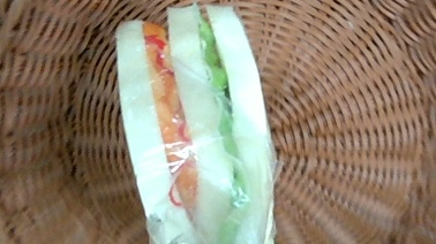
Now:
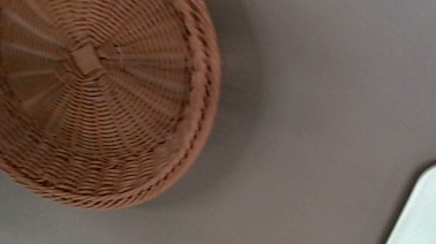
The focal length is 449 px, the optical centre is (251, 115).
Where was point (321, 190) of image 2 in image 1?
out of view
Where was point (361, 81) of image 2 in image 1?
out of view
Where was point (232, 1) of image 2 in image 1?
out of view
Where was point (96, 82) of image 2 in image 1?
hidden
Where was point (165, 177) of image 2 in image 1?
out of view
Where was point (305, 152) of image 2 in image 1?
out of view
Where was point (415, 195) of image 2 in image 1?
out of view
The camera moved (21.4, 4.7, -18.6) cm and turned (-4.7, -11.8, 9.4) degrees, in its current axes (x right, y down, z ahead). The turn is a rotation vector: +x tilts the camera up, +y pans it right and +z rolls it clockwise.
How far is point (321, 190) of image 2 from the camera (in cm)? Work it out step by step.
Match in image 1: out of view, so can't triangulate
Depth by eye ≈ 45.3 cm
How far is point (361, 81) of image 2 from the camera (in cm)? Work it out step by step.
Match in image 1: out of view, so can't triangulate
Depth by eye ≈ 41.3 cm
